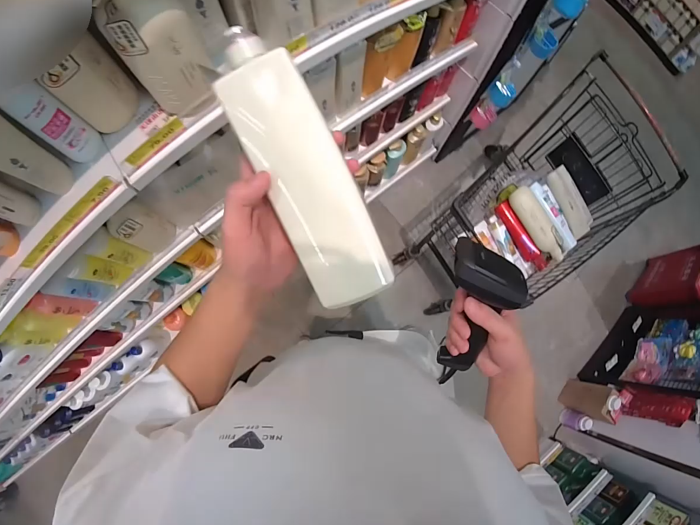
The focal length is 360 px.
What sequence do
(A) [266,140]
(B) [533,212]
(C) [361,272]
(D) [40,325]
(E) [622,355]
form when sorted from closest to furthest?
(A) [266,140]
(C) [361,272]
(D) [40,325]
(B) [533,212]
(E) [622,355]

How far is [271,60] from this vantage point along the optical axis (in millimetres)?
237

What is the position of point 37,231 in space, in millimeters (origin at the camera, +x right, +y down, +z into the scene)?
(-473, -52, 400)

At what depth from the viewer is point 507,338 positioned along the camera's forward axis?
36.7 centimetres

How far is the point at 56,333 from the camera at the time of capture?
615 mm

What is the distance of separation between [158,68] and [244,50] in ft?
0.502

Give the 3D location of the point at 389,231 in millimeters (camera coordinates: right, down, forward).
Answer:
(176, -136, 1577)

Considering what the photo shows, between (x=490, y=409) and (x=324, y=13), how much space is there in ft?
1.902

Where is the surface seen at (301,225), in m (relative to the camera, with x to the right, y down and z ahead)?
(-0.039, -0.030, 0.287)

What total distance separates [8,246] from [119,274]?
26.4cm

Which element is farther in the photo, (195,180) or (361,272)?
(195,180)

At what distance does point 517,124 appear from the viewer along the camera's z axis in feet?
5.585

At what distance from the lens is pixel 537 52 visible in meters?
0.836

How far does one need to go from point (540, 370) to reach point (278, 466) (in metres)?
1.806

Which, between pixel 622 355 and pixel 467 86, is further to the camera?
pixel 622 355

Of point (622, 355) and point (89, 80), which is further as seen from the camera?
point (622, 355)

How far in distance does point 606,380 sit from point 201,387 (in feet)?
5.750

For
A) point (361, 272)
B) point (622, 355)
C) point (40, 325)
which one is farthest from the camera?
point (622, 355)

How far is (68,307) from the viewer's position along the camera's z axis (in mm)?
565

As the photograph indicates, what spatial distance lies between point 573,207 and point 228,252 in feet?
3.649

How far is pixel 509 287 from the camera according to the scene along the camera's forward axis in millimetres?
354

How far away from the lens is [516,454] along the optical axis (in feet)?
1.276

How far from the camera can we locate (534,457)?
38.7 centimetres
